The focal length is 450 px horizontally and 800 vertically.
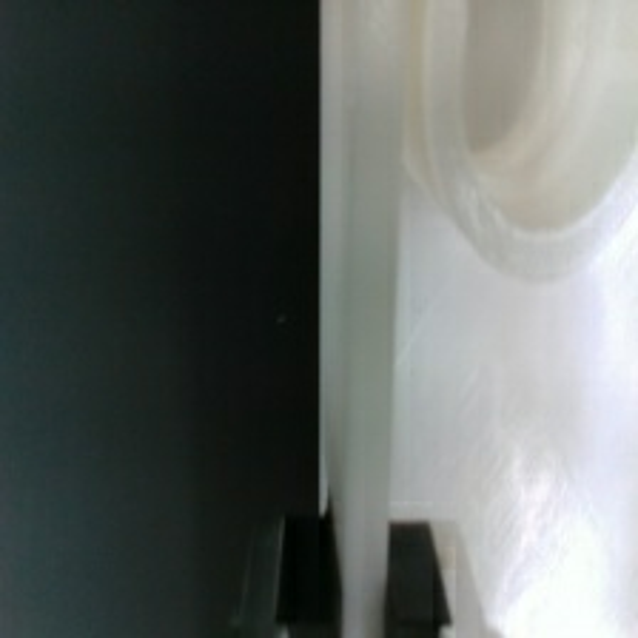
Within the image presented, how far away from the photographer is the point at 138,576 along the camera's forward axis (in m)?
0.124

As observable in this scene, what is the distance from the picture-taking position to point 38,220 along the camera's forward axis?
103mm

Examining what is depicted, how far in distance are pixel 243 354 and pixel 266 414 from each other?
11 mm

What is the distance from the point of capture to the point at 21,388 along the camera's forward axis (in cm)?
11.1

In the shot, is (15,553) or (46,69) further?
(15,553)

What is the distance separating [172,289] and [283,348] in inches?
1.10

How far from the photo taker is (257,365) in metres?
0.113

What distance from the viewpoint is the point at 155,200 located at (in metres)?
0.104

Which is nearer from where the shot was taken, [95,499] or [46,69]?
[46,69]

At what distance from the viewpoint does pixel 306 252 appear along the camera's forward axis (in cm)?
10.8

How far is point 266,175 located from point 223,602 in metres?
0.069

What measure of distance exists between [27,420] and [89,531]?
0.074ft

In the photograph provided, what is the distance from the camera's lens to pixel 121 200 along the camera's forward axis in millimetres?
104

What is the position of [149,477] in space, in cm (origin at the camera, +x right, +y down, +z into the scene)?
(-4.5, 2.4, 11.8)

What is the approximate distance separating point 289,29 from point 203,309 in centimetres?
4.2

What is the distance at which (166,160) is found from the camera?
0.336 feet

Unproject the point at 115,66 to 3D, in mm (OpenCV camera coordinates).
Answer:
(-45, -30, 98)

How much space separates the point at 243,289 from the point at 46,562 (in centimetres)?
7.0

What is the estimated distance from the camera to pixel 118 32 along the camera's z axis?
97 millimetres

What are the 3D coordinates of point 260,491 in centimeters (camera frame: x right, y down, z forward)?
(-1.7, 2.7, 12.0)
